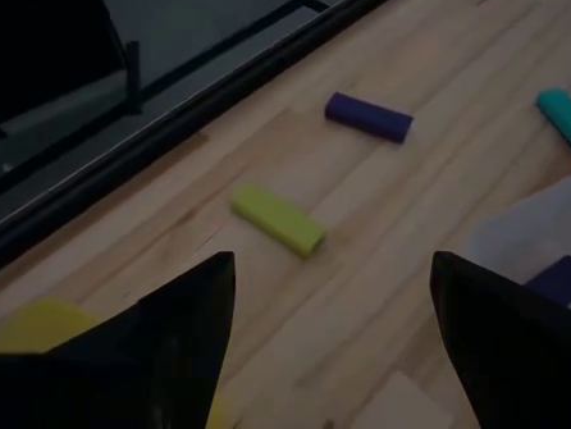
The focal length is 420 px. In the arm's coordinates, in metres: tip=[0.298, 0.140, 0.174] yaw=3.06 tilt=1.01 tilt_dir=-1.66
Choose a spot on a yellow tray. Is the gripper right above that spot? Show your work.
Yellow tray: at (40, 327)
Spot straight below the gripper: (312, 413)
Gap right in the picture ≈ -0.147 m
Gap up in the picture ≈ 0.030 m
Picture right, in the arm's axes = (cos(yaw), sin(yaw)) = (cos(3.06), sin(3.06)) = (-0.997, 0.082)
Picture up, in the arm's axes = (-sin(yaw), cos(yaw)) = (-0.082, -0.997)
Move = gap right * picture right + gap up * picture up = -0.147 * (-0.997, 0.082) + 0.030 * (-0.082, -0.997) = (0.144, -0.042) m
Goal = tip + move = (0.298, 0.140) + (0.144, -0.042) = (0.442, 0.098) m
Length of the move = sqrt(0.144^2 + (-0.042)^2) = 0.150 m
Lined up (within 0.02 m)? 0.150 >= 0.02, so no
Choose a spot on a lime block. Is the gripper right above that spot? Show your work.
Lime block: at (279, 219)
Spot straight below the gripper: (312, 413)
Gap right in the picture ≈ -0.023 m
Gap up in the picture ≈ 0.130 m
Picture right, in the arm's axes = (cos(yaw), sin(yaw)) = (cos(3.06), sin(3.06)) = (-0.997, 0.082)
Picture up, in the arm's axes = (-sin(yaw), cos(yaw)) = (-0.082, -0.997)
Move = gap right * picture right + gap up * picture up = -0.023 * (-0.997, 0.082) + 0.130 * (-0.082, -0.997) = (0.012, -0.131) m
Goal = tip + move = (0.298, 0.140) + (0.012, -0.131) = (0.310, 0.009) m
Length of the move = sqrt(0.012^2 + (-0.131)^2) = 0.132 m
Lined up (within 0.02 m)? 0.132 >= 0.02, so no
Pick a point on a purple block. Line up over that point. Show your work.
Purple block: at (370, 117)
Spot straight below the gripper: (312, 413)
Gap right in the picture ≈ 0.055 m
Gap up in the picture ≈ 0.231 m
Picture right, in the arm's axes = (cos(yaw), sin(yaw)) = (cos(3.06), sin(3.06)) = (-0.997, 0.082)
Picture up, in the arm's axes = (-sin(yaw), cos(yaw)) = (-0.082, -0.997)
Move = gap right * picture right + gap up * picture up = 0.055 * (-0.997, 0.082) + 0.231 * (-0.082, -0.997) = (-0.074, -0.226) m
Goal = tip + move = (0.298, 0.140) + (-0.074, -0.226) = (0.224, -0.086) m
Length of the move = sqrt((-0.074)^2 + (-0.226)^2) = 0.238 m
Lined up to begin with (within 0.02 m)? 0.238 >= 0.02, so no
